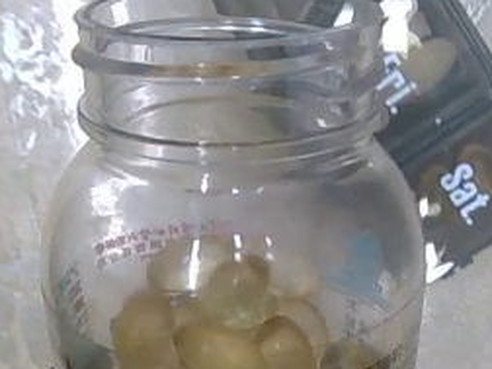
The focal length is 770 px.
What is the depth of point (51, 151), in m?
0.187
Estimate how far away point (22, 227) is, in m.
0.194
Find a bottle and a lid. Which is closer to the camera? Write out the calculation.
Bottle: pixel (235, 235), depth ≈ 8.9 cm
Lid: pixel (487, 176), depth ≈ 16.1 cm
Comparison: 8.9 < 16.1
Closer: bottle
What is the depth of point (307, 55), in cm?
7.9
